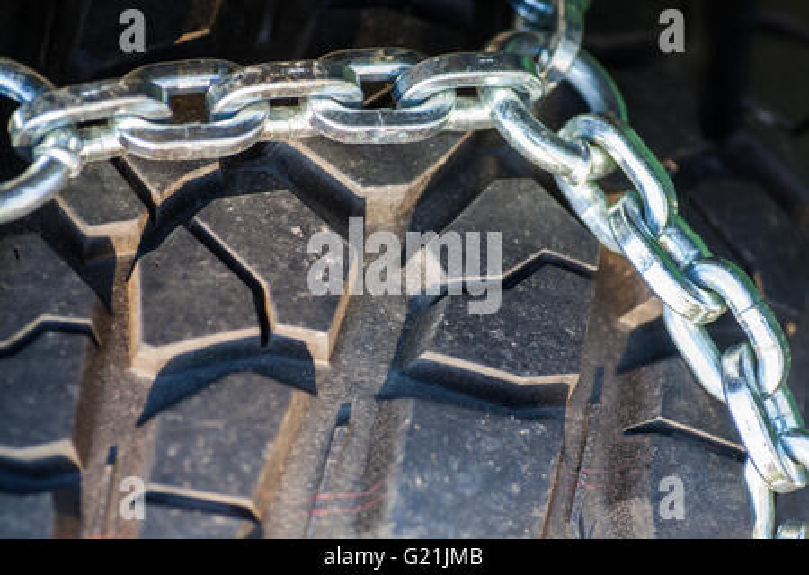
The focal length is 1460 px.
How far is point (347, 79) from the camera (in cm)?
34.3
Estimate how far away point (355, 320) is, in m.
0.366
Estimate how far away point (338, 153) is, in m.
0.375
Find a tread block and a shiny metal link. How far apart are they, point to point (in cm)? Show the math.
Tread block: pixel (524, 311), depth ≈ 36.6 cm
Shiny metal link: pixel (85, 108), depth ≈ 33.2 cm
Offset in the image plane ≈ 11.2 cm
Depth offset = 36.6 - 33.2 = 3.4 cm
Straight-line distance = √(offset in the image plane² + depth offset²) = √(11.2² + 3.4²) = 11.7 cm
